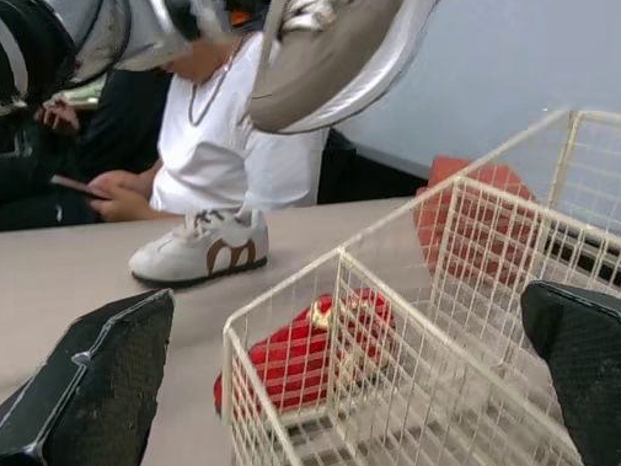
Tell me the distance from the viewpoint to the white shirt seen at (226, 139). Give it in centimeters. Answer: 87.8 cm.
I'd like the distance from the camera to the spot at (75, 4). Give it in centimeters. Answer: 32.0 cm.
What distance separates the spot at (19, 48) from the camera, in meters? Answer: 0.281 m.
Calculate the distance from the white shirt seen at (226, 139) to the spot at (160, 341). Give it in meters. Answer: 0.816 m.
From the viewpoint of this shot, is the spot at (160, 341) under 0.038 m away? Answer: No.
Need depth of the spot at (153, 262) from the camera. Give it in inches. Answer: 19.1 in.
